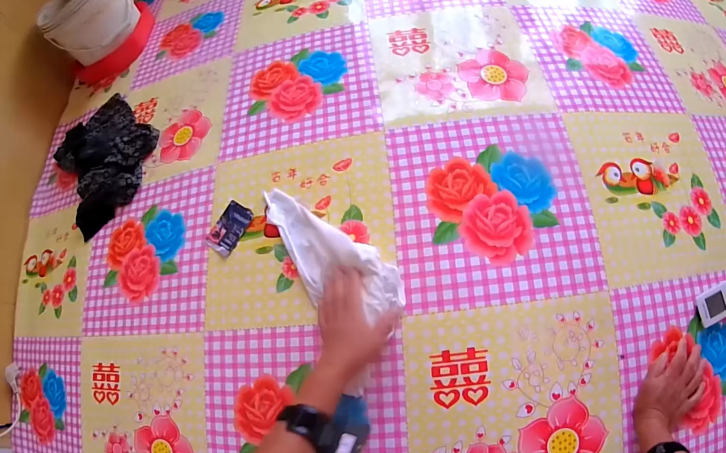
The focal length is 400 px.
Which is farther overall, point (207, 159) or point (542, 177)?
point (207, 159)

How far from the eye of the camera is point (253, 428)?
0.506 metres

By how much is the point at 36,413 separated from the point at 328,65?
38.21 inches

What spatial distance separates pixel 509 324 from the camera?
0.500 meters

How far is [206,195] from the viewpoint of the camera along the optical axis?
0.672 meters

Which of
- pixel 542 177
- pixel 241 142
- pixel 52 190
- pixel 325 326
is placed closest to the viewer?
pixel 325 326

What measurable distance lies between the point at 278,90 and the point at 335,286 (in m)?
0.426

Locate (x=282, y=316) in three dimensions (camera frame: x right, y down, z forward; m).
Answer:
(-0.119, 0.132, 0.565)

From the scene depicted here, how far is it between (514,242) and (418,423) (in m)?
0.287

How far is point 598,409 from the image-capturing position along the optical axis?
0.430m

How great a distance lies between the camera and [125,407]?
1.805ft

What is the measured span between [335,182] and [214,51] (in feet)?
1.718

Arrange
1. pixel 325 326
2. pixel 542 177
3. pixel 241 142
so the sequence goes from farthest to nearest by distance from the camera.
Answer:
pixel 241 142 > pixel 542 177 > pixel 325 326

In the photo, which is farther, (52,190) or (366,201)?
(52,190)

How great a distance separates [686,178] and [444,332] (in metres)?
0.519

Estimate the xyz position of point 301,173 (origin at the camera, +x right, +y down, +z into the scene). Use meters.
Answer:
(-0.100, -0.089, 0.644)

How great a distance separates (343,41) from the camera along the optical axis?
0.758 m

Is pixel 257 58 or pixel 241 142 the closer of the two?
pixel 241 142

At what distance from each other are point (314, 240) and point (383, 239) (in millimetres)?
102

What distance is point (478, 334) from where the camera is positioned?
50.3 cm

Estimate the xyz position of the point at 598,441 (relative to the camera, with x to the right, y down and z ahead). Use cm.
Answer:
(33.0, 28.5, 41.4)

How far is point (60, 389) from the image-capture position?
1.898 ft

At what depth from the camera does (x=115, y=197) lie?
0.699 m
